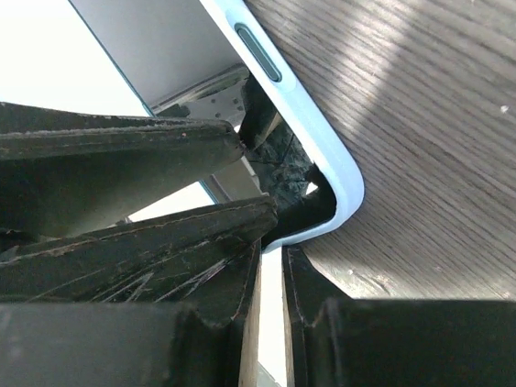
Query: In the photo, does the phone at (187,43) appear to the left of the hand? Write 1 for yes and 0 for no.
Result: 1
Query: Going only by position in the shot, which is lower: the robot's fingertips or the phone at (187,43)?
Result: the robot's fingertips
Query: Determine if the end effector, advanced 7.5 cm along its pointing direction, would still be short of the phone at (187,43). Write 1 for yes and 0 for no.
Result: 0
